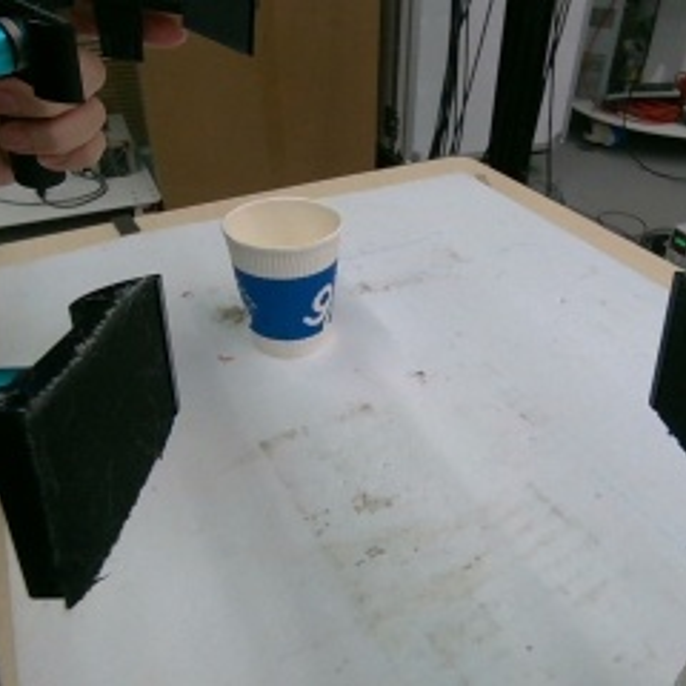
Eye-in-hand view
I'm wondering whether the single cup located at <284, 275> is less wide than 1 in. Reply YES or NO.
NO
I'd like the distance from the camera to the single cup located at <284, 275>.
395 mm
